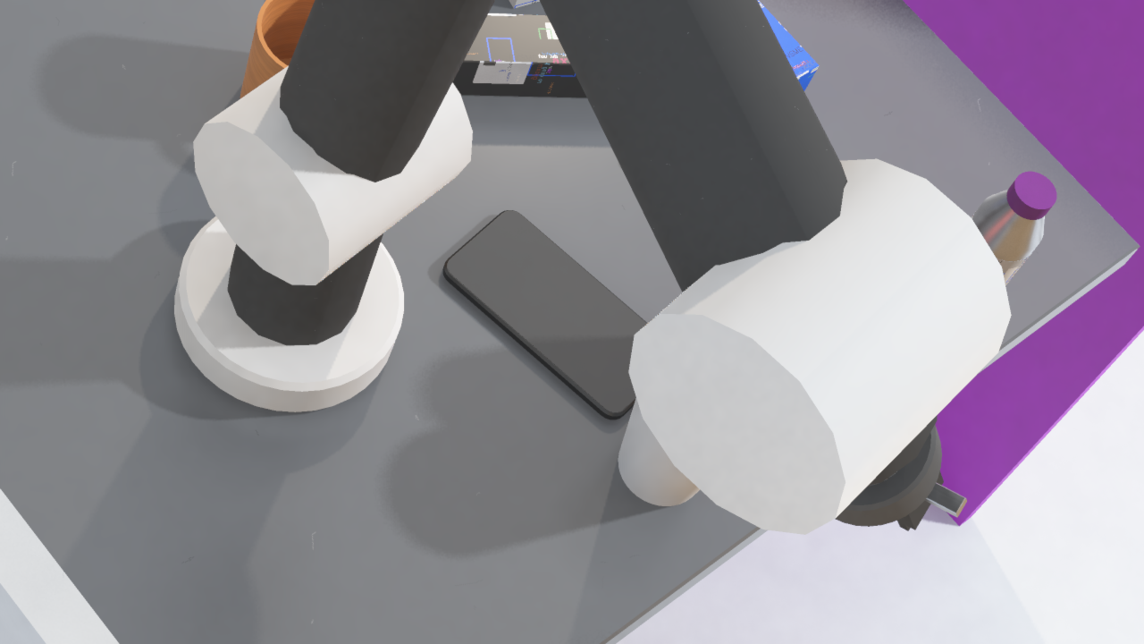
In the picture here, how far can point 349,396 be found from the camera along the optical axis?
143.7 cm

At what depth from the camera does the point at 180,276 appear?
4.667 ft

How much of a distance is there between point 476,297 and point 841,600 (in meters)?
0.965

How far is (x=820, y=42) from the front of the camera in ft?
5.571

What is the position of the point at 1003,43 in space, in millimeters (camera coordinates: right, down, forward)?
(384, -248, 2039)

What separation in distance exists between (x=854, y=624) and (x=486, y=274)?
961mm

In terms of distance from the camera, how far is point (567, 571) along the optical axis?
1.423 metres

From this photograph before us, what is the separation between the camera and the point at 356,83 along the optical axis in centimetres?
117.7

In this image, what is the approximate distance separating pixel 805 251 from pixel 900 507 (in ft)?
0.634

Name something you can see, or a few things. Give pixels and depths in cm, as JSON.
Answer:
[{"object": "phone", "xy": [550, 309], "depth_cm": 150.8}]

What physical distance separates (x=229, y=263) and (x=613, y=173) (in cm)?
29.6

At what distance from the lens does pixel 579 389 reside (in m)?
1.484

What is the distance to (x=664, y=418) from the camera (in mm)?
943

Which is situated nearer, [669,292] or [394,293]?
[394,293]

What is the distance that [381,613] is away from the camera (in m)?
1.377

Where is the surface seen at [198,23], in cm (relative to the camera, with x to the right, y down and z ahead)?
(-25.5, -20.4, 156.3)

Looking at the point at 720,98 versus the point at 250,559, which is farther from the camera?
the point at 250,559

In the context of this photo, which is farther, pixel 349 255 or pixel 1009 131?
pixel 1009 131
